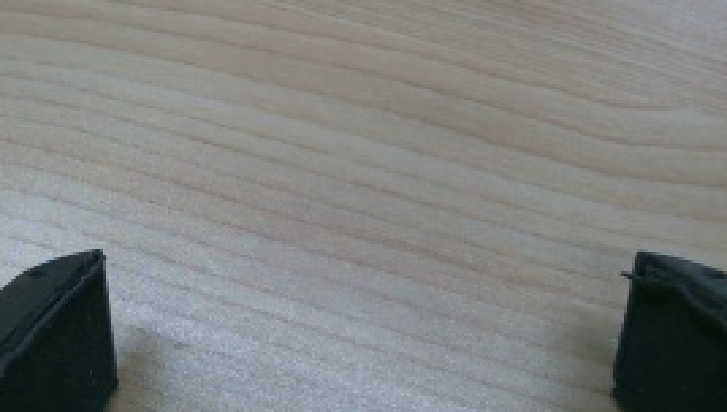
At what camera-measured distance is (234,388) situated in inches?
3.81

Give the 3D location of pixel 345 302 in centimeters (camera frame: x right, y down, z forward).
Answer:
(-0.3, 1.8, 10.7)

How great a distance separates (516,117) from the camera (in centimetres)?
13.1

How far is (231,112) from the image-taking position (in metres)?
0.126

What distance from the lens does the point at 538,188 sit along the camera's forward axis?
4.82 inches

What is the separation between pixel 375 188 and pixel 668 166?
61 mm

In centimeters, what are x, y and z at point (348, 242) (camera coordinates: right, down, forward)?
(-0.3, 0.7, 11.3)

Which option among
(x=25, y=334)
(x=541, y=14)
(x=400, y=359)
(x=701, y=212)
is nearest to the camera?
(x=25, y=334)

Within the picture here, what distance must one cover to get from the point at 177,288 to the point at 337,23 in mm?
74

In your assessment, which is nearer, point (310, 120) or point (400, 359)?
point (400, 359)

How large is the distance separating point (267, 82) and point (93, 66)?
0.040m

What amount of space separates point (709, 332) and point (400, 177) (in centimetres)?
6.2

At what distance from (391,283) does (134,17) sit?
0.089m

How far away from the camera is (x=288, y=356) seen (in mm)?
101

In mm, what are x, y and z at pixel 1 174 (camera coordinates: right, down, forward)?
(-74, -6, 114)

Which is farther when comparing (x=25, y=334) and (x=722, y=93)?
(x=722, y=93)

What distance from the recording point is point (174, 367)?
0.321ft

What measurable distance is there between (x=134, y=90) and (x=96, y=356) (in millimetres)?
69

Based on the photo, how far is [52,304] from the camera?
2.66 inches

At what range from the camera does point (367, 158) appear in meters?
0.123

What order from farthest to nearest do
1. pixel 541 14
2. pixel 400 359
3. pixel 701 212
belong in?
pixel 541 14 > pixel 701 212 > pixel 400 359

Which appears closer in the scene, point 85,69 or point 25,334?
point 25,334

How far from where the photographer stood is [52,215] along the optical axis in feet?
0.362
